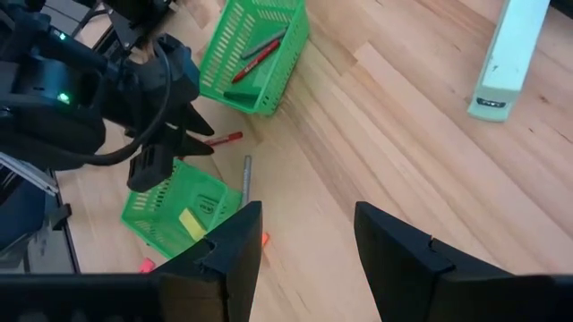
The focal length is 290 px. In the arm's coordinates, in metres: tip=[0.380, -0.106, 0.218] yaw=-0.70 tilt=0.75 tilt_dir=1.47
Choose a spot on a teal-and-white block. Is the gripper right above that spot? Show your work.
Teal-and-white block: pixel (505, 58)
Going straight down, the gripper lands at: (392, 227)
Error right in the picture ≈ 0.106 m
Error up in the picture ≈ 0.132 m
Picture right, in the arm's axes = (cos(yaw), sin(yaw)) = (cos(-0.70), sin(-0.70)) = (0.765, -0.644)
Picture up, in the arm's axes = (-sin(yaw), cos(yaw)) = (0.644, 0.765)
Move = error right × picture right + error up × picture up = 0.106 × (0.765, -0.644) + 0.132 × (0.644, 0.765) = (0.166, 0.033) m
New position = tip + move = (0.380, -0.106) + (0.166, 0.033) = (0.546, -0.073) m
Length of the move = √(0.166² + 0.033²) = 0.169 m
Lined up (within 0.02 m)? 0.169 ≥ 0.02, so no
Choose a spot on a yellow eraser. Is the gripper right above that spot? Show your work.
Yellow eraser: pixel (193, 225)
Going straight down, the gripper lands at: (392, 227)
Error right in the picture ≈ -0.258 m
Error up in the picture ≈ 0.002 m
Picture right, in the arm's axes = (cos(yaw), sin(yaw)) = (cos(-0.70), sin(-0.70)) = (0.765, -0.644)
Picture up, in the arm's axes = (-sin(yaw), cos(yaw)) = (0.644, 0.765)
Move = error right × picture right + error up × picture up = -0.258 × (0.765, -0.644) + 0.002 × (0.644, 0.765) = (-0.196, 0.168) m
New position = tip + move = (0.380, -0.106) + (-0.196, 0.168) = (0.184, 0.062) m
Length of the move = √((-0.196)² + 0.168²) = 0.258 m
Lined up (within 0.02 m)? 0.258 ≥ 0.02, so no
